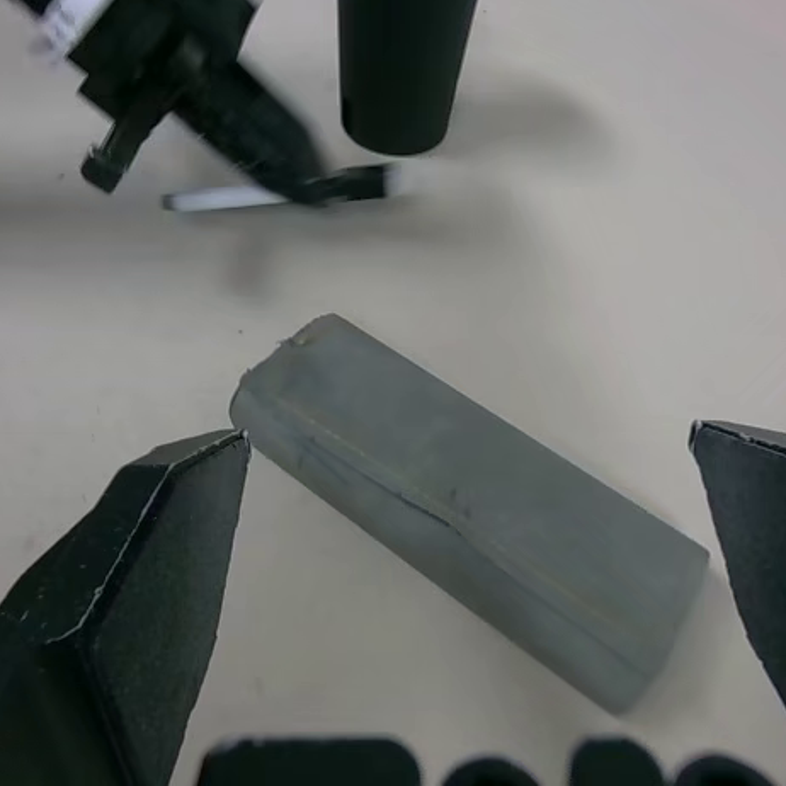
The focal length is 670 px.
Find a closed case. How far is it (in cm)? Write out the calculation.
Location: (472, 507)
Edge pixels: (264, 359), (674, 642)
Size in the image = √((674 − 264)² + (642 − 359)²) = 498 px
Real size ≈ 15.7 cm
Depth = focal length × real size / size in the image = 670 × 15.7 / 498 = 21.1 cm
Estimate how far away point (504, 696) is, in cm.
18.9
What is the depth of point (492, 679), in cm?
19.2
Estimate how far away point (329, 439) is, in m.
0.220
